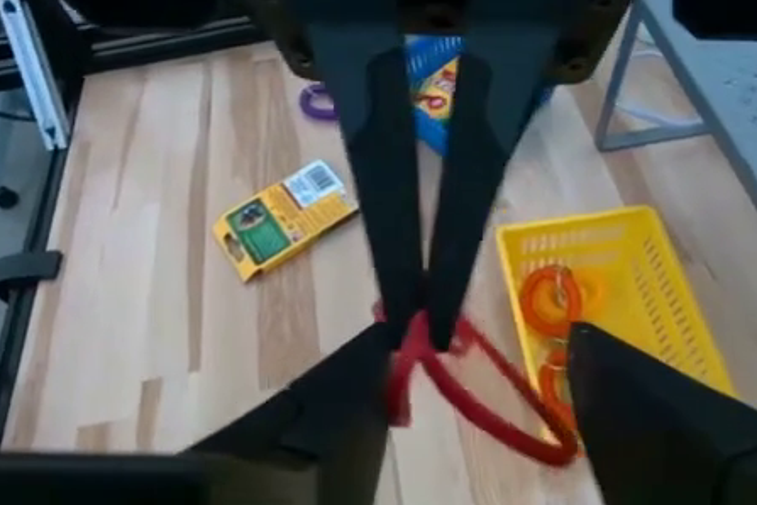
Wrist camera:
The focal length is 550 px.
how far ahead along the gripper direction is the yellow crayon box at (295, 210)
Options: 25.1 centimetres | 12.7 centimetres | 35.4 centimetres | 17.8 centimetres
35.4 centimetres
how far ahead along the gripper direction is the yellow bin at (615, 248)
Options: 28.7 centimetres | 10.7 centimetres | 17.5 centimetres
28.7 centimetres
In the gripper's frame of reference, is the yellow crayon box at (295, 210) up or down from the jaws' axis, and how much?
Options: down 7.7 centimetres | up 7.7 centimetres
down 7.7 centimetres
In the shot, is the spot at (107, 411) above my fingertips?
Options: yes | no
no
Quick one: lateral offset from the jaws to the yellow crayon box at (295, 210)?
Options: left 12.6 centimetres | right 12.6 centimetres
left 12.6 centimetres
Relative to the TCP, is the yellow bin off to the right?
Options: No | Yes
Yes
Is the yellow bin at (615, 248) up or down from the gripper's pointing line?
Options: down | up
down
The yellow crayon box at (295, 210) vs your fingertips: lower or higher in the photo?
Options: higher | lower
higher
